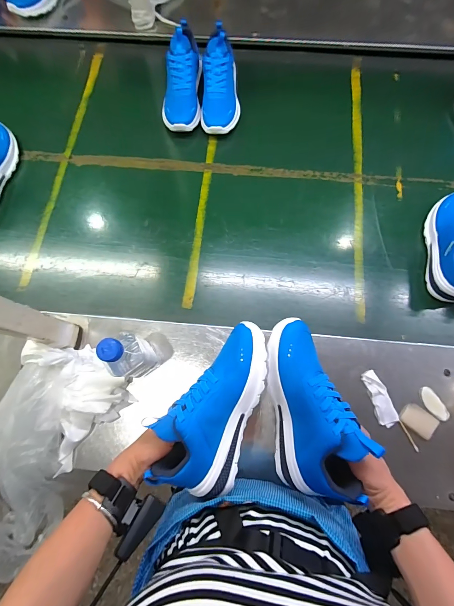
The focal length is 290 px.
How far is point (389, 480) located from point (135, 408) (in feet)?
1.321

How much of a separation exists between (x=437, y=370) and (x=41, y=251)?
82.4 centimetres

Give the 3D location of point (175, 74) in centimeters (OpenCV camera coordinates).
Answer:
(-11.6, -51.6, 66.3)

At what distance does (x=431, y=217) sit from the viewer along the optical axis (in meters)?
0.625

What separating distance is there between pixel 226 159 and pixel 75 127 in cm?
39.0

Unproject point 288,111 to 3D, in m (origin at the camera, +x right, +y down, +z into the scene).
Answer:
(0.152, -0.474, 0.729)

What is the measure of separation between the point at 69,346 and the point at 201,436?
12.38 inches

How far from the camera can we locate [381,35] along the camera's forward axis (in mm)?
725

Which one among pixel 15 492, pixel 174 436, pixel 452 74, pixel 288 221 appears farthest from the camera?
pixel 452 74

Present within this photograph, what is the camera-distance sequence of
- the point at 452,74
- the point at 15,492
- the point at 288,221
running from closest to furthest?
the point at 15,492
the point at 288,221
the point at 452,74

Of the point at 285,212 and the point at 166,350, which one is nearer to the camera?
the point at 166,350

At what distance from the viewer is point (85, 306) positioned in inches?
23.90

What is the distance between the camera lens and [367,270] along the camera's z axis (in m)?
0.614

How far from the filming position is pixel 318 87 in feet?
2.451

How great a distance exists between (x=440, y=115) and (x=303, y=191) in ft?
1.369

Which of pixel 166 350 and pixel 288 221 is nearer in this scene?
pixel 166 350

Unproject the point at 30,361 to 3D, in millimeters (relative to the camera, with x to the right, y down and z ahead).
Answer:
(-328, 97, 490)

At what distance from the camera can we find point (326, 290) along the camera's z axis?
604 mm

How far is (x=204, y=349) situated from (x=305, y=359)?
0.213 metres

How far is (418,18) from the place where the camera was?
704 millimetres

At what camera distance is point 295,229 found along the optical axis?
0.639m

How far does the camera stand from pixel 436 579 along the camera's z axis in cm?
29.9

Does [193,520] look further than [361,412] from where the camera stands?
No
